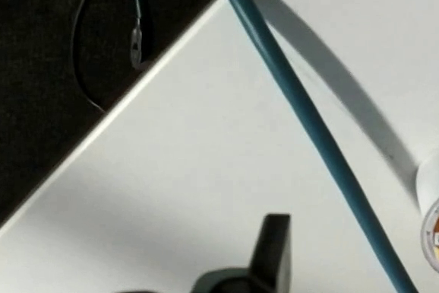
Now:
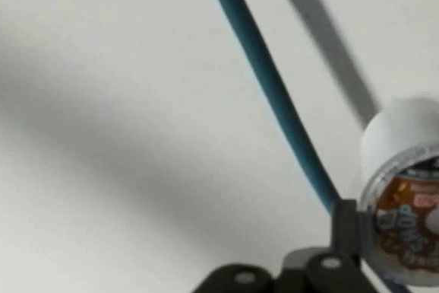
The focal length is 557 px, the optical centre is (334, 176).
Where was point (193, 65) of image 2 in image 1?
[292, 204]
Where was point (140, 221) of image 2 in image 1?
out of view
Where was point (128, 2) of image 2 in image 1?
[240, 160]
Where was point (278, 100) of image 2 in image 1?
[374, 235]
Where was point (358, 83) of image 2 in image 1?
hidden
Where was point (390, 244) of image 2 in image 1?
moved
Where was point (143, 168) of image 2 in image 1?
hidden
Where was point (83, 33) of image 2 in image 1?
[201, 187]
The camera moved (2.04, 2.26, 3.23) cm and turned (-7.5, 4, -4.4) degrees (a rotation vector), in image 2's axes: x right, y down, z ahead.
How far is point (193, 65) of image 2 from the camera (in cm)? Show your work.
Match in image 1: (292, 204)
Lens distortion: small
Corrected for the turn = (292, 204) rotated by (7.5, -4, 4.4) degrees = (253, 126)
Disparity in y = 126 − 65 = 61 px
Pixels from centre = 126 − 176 = -50 px
Depth = (focal length × move down − pixels from centre × move ahead) / disparity = (557 × 2.26 − (-50) × 3.23) / 61 = (1258.82 − (-161.5)) / 61 = 1420.32 / 61 = 23.3 cm
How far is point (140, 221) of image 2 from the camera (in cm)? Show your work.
Match in image 1: out of view, so can't triangulate
Estimated depth ≈ 27.8 cm
